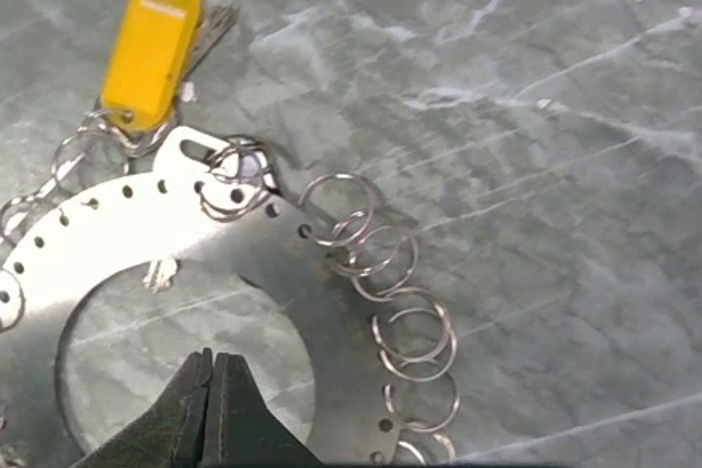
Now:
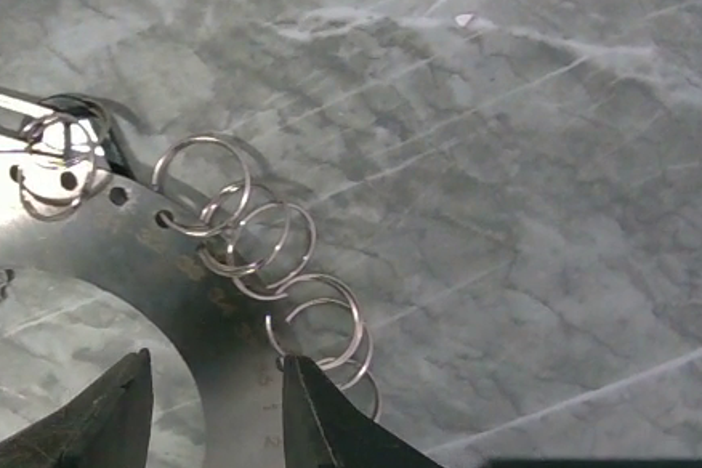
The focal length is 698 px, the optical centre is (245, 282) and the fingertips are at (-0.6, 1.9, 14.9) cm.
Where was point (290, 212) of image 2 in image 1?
[399, 237]
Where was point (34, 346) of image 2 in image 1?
[186, 326]
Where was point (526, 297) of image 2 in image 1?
[584, 323]
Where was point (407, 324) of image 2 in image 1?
[485, 336]
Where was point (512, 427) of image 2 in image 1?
[567, 435]
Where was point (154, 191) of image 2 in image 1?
[299, 210]
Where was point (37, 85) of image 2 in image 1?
[220, 127]
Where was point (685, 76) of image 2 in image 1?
out of view
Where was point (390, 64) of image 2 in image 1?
[485, 132]
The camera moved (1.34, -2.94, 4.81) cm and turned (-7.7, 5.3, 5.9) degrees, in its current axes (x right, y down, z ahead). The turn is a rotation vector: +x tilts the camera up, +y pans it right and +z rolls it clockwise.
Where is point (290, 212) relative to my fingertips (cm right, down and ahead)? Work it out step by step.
Match in image 1: (399, 237)
Lens distortion: small
Without the rotation = (399, 237) rotated by (7.7, -5.3, -5.9) degrees = (324, 131)
Parallax in y = 131 − 212 = -81 px
Pixels from centre = 131 − 282 = -151 px
Depth = (focal length × move down − pixels from centre × move ahead) ÷ parallax = (698 × (-2.94) − (-151) × 4.81) ÷ (-81) = (-2052.12 − (-726.31)) ÷ (-81) = -1325.81 ÷ (-81) = 16.4 cm
Right of the camera = (x − centre x) × depth ÷ focal length = (290 − 245) × 16.4 ÷ 698 = 1.1 cm
Down from the camera = (y − centre y) × depth ÷ focal length = (212 − 282) × 16.4 ÷ 698 = -1.6 cm
Offset = (right, down, depth) − fingertips = (1.1, -1.6, 16.4) − (-0.6, 1.9, 14.9) = (1.7, -3.5, 1.5) cm
Would closing now pinch that exact spot? no
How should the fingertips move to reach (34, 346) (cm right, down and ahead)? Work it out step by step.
Match in image 1: (186, 326)
Lens distortion: small
Without the rotation = (186, 326) rotated by (7.7, -5.3, -5.9) degrees = (120, 241)
Parallax in y = 241 − 346 = -105 px
Pixels from centre = 241 − 282 = -41 px
Depth = (focal length × move down − pixels from centre × move ahead) ÷ parallax = (698 × (-2.94) − (-41) × 4.81) ÷ (-105) = (-2052.12 − (-197.21)) ÷ (-105) = -1854.91 ÷ (-105) = 17.7 cm
Right of the camera = (x − centre x) × depth ÷ focal length = (34 − 245) × 17.7 ÷ 698 = -5.4 cm
Down from the camera = (y − centre y) × depth ÷ focal length = (346 − 282) × 17.7 ÷ 698 = 1.6 cm
Offset = (right, down, depth) − fingertips = (-5.4, 1.6, 17.7) − (-0.6, 1.9, 14.9) = (-4.8, -0.3, 2.8) cm
Would closing now pinch that exact spot? no
